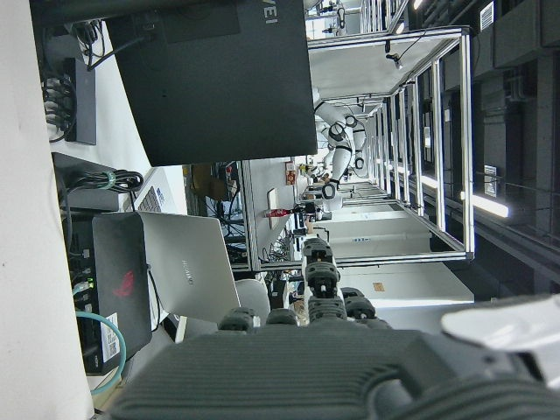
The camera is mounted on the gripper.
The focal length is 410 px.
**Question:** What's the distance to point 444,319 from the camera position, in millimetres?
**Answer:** 89 millimetres

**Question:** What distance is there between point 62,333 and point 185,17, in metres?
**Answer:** 0.487 metres

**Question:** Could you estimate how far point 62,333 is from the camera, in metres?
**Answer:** 0.523 metres

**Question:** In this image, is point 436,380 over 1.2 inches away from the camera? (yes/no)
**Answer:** Yes

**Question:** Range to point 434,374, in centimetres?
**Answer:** 7.0 centimetres

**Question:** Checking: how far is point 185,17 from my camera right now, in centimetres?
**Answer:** 62.2 centimetres

